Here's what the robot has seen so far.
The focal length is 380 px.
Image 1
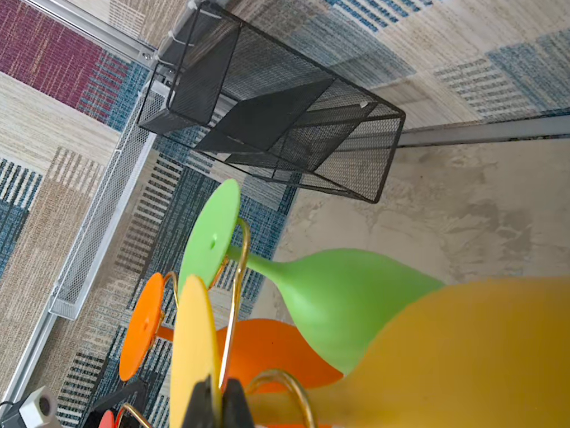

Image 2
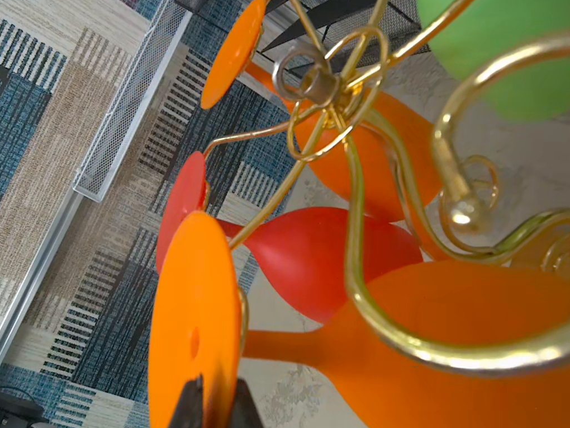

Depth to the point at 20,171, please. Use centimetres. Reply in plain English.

Roughly 61.3 centimetres from the viewpoint.

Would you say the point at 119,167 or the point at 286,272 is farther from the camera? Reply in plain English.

The point at 119,167 is further away.

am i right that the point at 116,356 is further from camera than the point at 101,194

Yes

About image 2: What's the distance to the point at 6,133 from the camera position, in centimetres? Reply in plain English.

It's 59.2 centimetres away.

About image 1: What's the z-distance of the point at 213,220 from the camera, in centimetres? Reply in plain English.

22.8 centimetres.

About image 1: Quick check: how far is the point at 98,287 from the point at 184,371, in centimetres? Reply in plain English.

74.7 centimetres

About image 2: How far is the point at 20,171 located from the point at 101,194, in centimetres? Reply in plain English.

17.4 centimetres

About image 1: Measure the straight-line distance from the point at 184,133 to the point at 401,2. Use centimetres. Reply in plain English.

They're about 53.2 centimetres apart.

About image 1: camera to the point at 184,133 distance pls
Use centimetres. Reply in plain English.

Depth: 80.9 centimetres.

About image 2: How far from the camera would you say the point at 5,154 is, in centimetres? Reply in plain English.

Looks like 59.6 centimetres.

